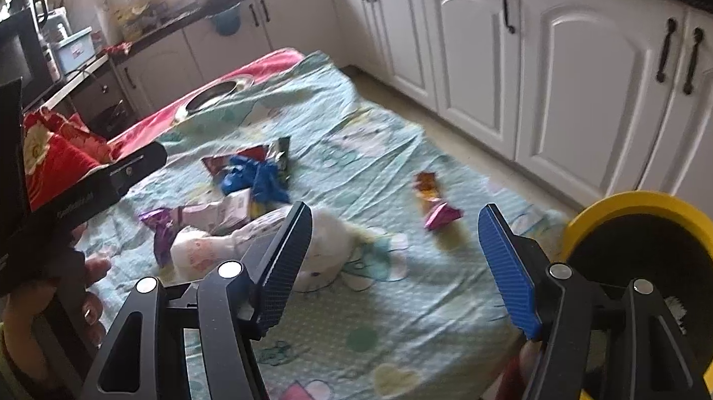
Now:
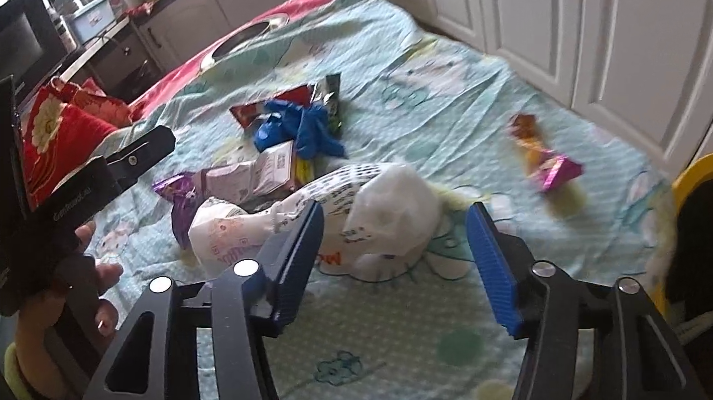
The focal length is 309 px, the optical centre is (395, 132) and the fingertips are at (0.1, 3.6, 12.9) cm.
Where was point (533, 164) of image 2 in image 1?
[426, 210]
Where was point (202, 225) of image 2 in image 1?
[181, 243]
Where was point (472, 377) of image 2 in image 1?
[370, 361]
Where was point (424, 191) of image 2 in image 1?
[343, 229]
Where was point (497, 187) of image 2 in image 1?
[399, 227]
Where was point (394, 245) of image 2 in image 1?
[320, 266]
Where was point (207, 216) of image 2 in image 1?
[185, 238]
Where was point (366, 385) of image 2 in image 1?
[295, 365]
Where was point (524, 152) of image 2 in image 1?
[421, 201]
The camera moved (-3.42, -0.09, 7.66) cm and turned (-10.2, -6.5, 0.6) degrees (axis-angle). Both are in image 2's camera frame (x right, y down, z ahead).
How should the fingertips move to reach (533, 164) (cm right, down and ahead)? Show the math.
Same point in image 1: (426, 210)
Lens distortion: too large to triangulate
Depth ≈ 18.8 cm
Right of the camera ≈ 9.1 cm
Down from the camera ≈ 2.1 cm
From the fingertips = (right, down, depth) − fingertips = (9.1, 2.1, 18.8) − (0.1, 3.6, 12.9) = (9.0, -1.5, 5.9) cm
If I closed now, would that point be between the fingertips? no
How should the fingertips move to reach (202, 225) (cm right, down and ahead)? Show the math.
Same point in image 1: (181, 243)
Lens distortion: too large to triangulate
Depth ≈ 15.7 cm
Right of the camera ≈ -11.9 cm
Down from the camera ≈ 5.7 cm
From the fingertips = (right, down, depth) − fingertips = (-11.9, 5.7, 15.7) − (0.1, 3.6, 12.9) = (-12.0, 2.1, 2.8) cm
If I closed now, would that point be between the fingertips? no
